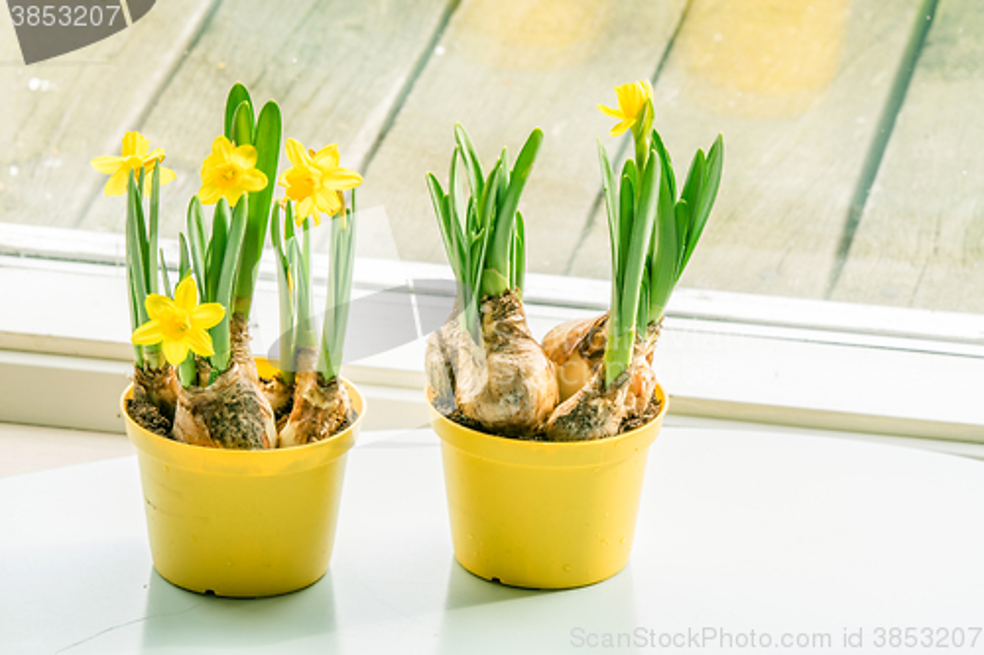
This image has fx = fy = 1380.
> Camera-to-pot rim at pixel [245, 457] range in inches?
26.9 inches
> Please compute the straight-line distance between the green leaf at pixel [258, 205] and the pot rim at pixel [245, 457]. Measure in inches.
4.9 inches
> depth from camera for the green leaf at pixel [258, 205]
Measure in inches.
26.8 inches
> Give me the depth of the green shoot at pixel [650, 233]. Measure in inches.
27.3 inches
